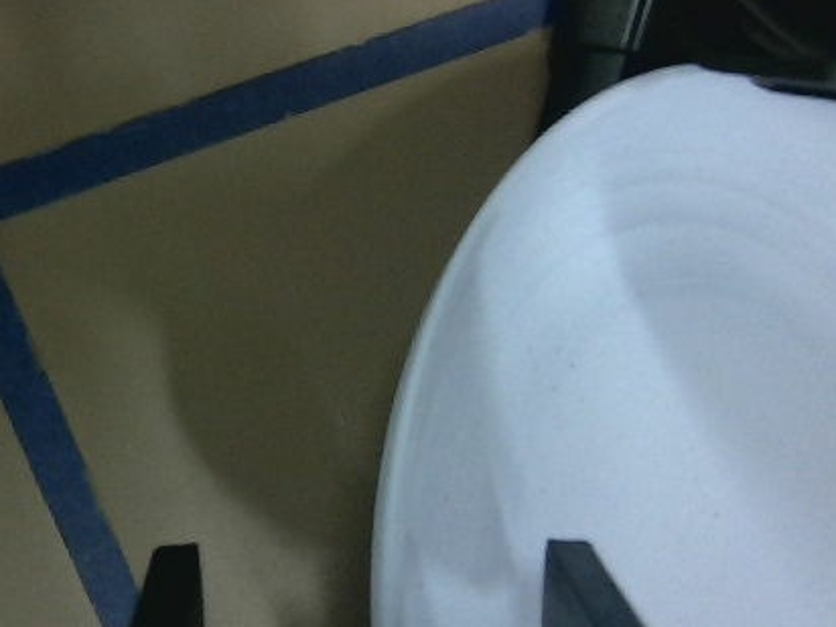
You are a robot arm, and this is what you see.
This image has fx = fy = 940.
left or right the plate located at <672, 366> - right
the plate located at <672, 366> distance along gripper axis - 5.0 cm
